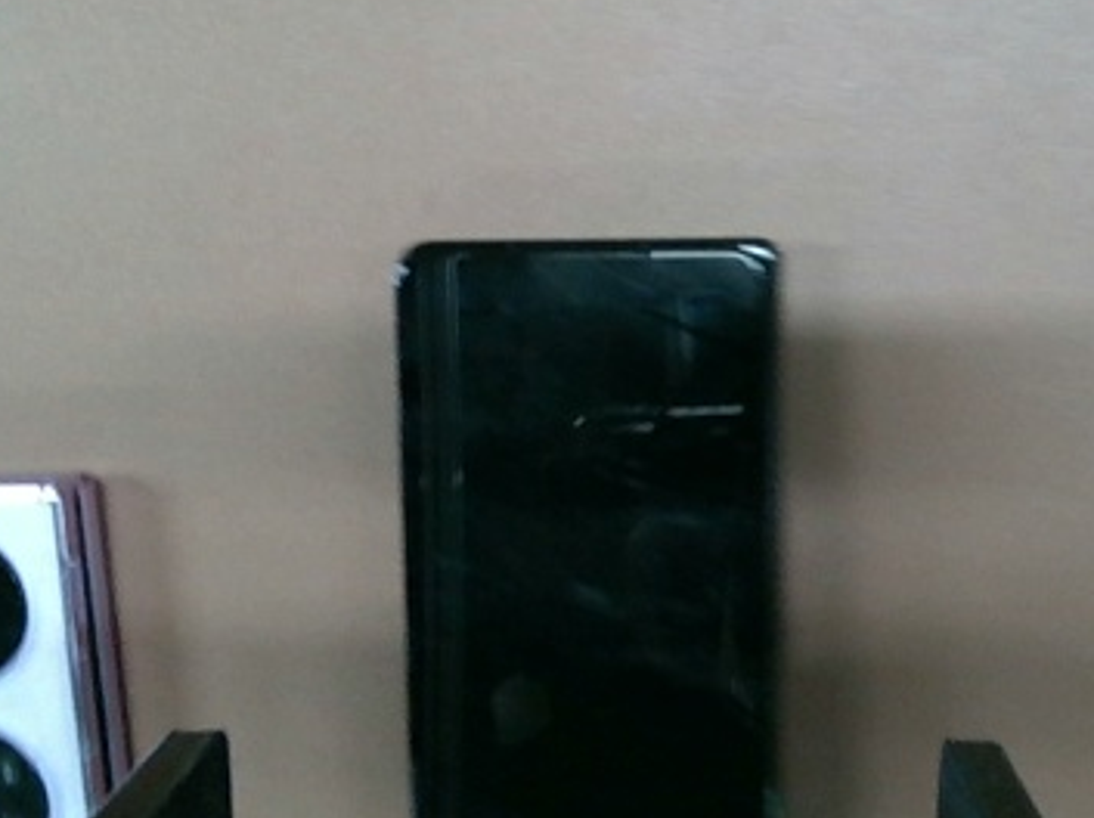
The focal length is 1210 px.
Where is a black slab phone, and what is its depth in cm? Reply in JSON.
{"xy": [587, 382], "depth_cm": 21.7}
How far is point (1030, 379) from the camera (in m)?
0.216
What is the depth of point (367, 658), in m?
0.240
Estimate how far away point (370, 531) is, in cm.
23.7
